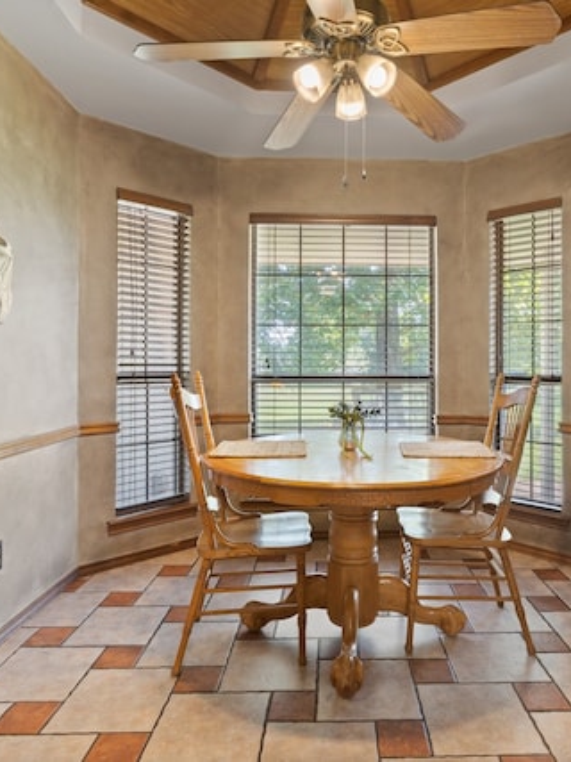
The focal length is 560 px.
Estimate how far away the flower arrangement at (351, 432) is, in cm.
232.6
